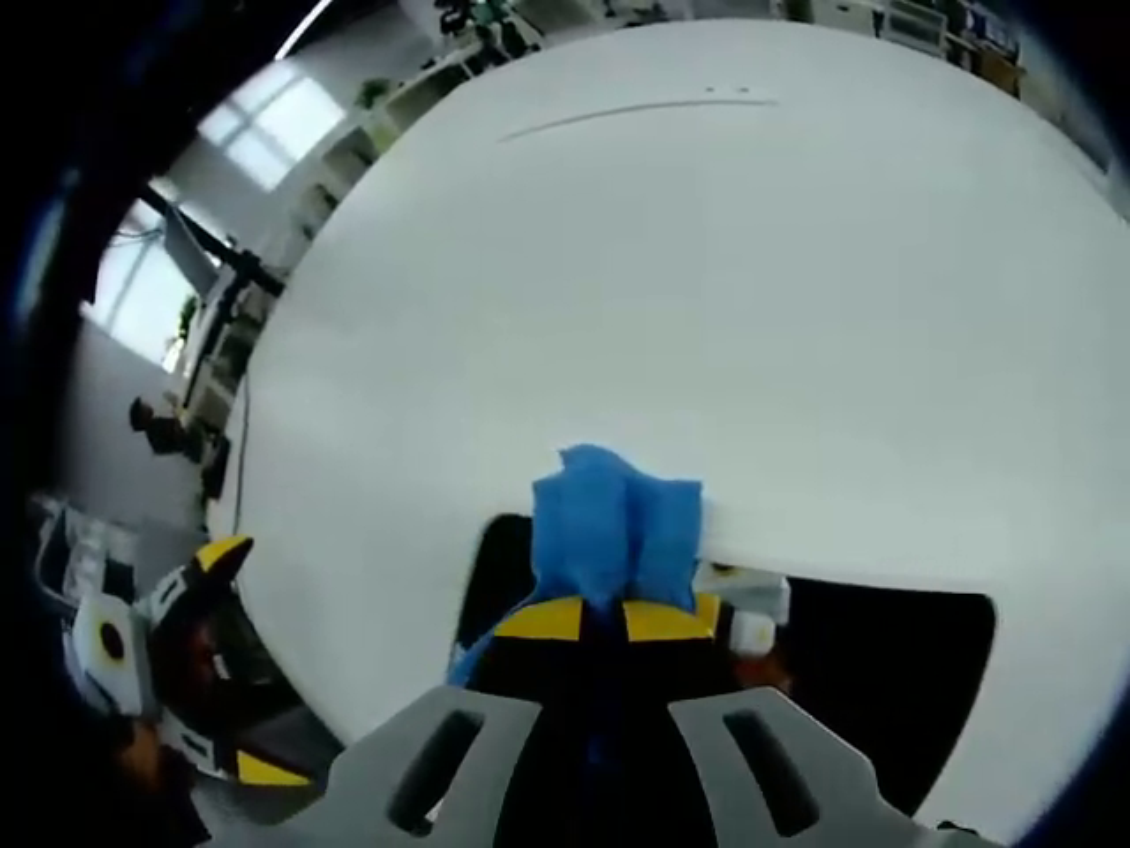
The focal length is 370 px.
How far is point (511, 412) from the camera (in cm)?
18.4
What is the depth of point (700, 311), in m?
0.16
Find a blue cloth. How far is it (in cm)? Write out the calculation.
Location: (618, 529)
Edge pixels: (534, 527), (698, 542)
Span in the image = √((698 − 534)² + (542 − 527)²) = 165 px
Actual span ≈ 5.3 cm
Depth = focal length × actual span ÷ span in the image = 370 × 5.3 ÷ 165 = 11.9 cm
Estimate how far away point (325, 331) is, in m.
0.31
